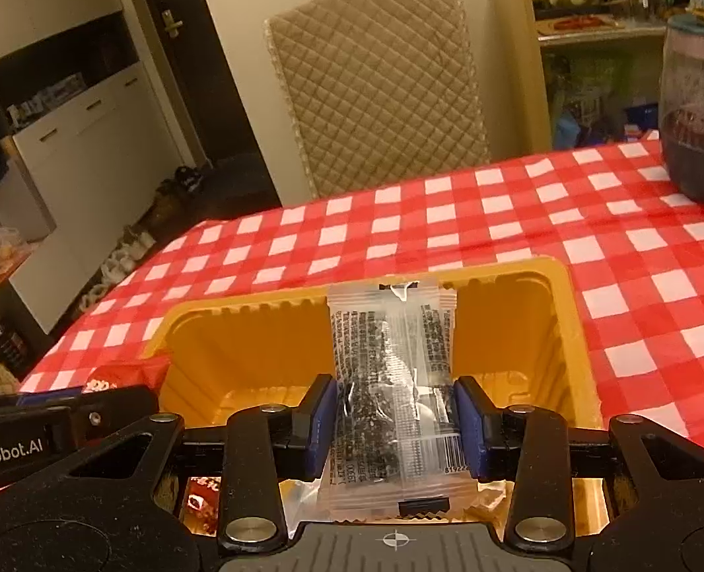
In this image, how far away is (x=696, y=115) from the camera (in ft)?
1.020

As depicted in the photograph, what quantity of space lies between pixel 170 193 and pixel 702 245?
9.411 feet

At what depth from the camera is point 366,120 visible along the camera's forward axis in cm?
106.0

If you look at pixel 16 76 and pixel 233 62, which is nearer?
pixel 233 62

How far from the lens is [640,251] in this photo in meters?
0.335

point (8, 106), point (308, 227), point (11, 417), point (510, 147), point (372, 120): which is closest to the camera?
point (11, 417)

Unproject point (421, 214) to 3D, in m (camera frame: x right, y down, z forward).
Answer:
(0.067, -0.070, 0.478)

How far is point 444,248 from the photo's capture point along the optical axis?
0.411 m

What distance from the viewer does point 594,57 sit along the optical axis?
1.070 meters

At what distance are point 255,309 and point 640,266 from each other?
28.1 centimetres

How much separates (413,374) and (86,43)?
10.104ft

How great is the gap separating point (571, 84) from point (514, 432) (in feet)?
4.107

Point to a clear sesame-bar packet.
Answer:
[389,393]

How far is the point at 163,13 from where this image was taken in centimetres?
264.9

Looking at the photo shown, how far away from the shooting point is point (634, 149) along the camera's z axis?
18.04 inches

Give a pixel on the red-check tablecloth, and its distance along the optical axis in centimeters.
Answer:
(693,313), 27.5 centimeters

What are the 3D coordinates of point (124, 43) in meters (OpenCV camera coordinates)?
(-1.465, -1.491, 2.600)

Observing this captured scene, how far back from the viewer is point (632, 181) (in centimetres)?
41.4

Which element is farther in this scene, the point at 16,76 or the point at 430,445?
the point at 16,76
